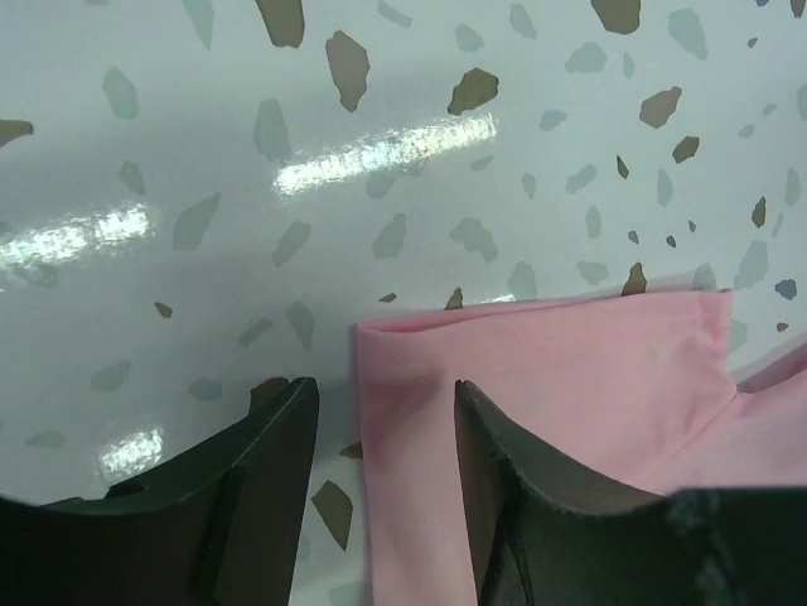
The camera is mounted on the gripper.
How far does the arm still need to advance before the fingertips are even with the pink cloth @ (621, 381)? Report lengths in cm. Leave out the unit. 2.8
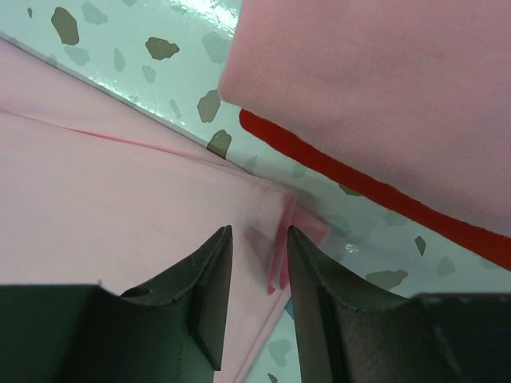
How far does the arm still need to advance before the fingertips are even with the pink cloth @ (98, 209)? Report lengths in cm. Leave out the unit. 4.3
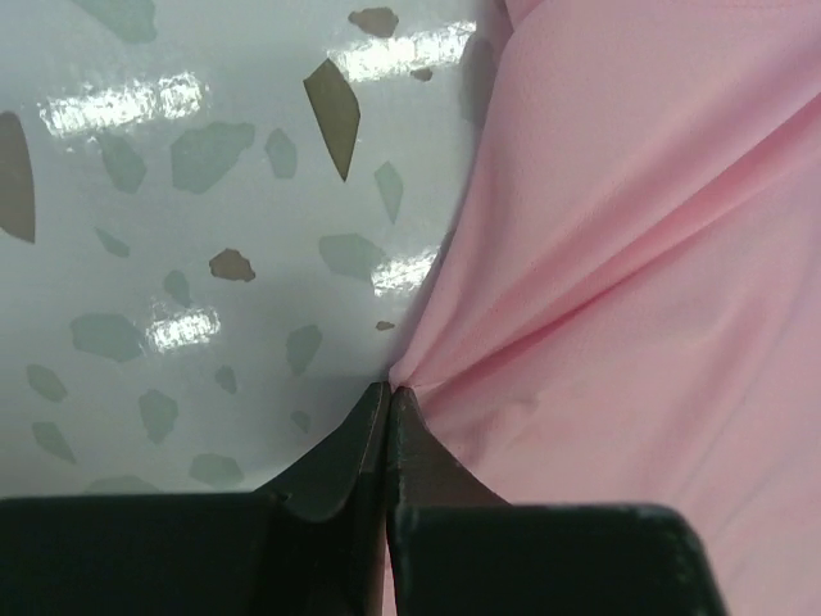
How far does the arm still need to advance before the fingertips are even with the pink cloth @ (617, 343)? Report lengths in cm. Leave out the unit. 1.6
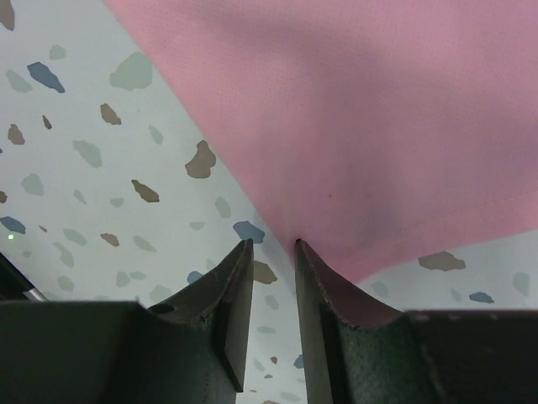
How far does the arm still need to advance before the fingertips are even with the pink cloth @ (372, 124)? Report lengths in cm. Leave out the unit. 1.8
